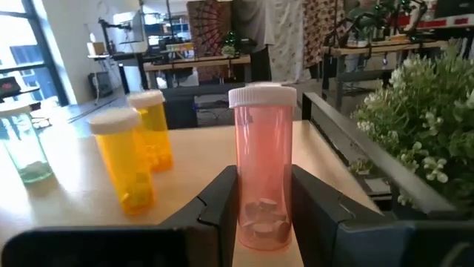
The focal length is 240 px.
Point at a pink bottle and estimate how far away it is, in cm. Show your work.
Pixel: (262, 102)
Opposite edges: (237, 166), (290, 166)
Size in the image = 290 − 237 = 53 px
Actual size ≈ 2.1 cm
Distance = focal length × actual size / size in the image = 240 × 2.1 / 53 = 9.5 cm
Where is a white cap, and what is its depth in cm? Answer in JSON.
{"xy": [119, 119], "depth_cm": 13.5}
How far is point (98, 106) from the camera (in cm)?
461.5
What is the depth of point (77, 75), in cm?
462.9
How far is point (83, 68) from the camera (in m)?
4.74
